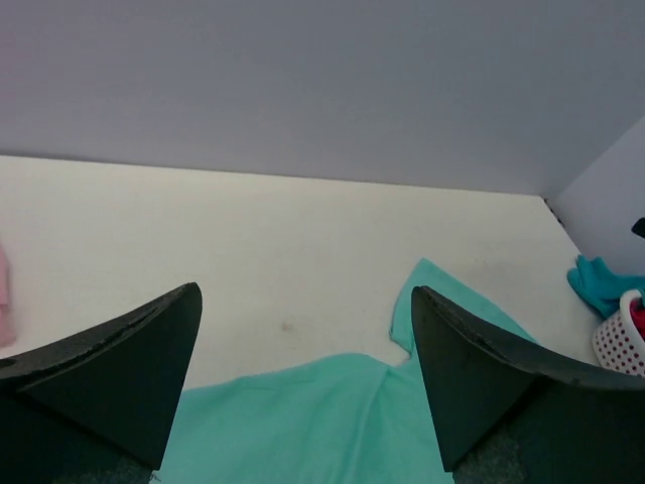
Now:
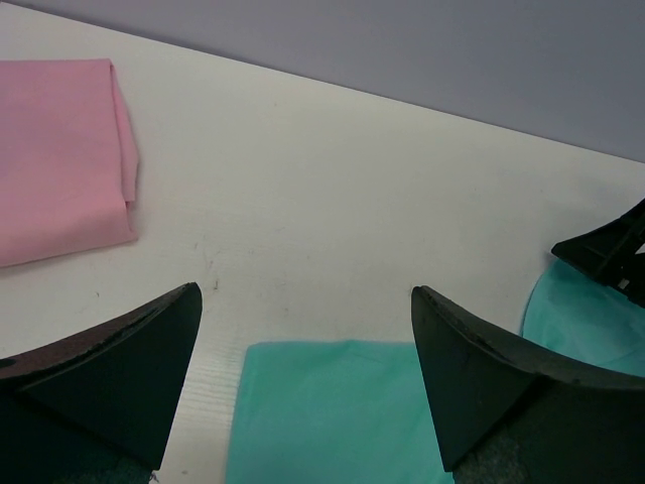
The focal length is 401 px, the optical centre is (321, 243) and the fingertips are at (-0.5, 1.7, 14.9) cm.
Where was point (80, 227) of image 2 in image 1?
out of view
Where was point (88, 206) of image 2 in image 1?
out of view
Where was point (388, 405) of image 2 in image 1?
[282, 426]
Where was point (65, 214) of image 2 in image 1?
out of view
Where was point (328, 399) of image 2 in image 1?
[228, 434]
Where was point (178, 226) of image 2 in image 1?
[58, 318]
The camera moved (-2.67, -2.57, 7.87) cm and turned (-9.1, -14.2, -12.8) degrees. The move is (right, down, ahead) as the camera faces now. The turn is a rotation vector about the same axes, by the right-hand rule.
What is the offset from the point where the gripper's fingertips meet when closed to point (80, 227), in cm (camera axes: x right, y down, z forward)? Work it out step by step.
Match in image 1: out of view, so can't triangulate
Depth: about 31.5 cm
Right of the camera: about -19.2 cm
Down from the camera: about -1.3 cm
Offset = (right, down, depth) - fingertips = (-19.2, -1.3, 31.5) - (-0.5, 1.7, 14.9) = (-18.7, -3.0, 16.6) cm
Between the fingers? no
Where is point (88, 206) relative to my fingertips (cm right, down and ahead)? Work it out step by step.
Match in image 1: out of view, so can't triangulate
Depth: about 31.6 cm
Right of the camera: about -18.6 cm
Down from the camera: about -3.0 cm
Offset = (right, down, depth) - fingertips = (-18.6, -3.0, 31.6) - (-0.5, 1.7, 14.9) = (-18.1, -4.7, 16.7) cm
Between the fingers? no
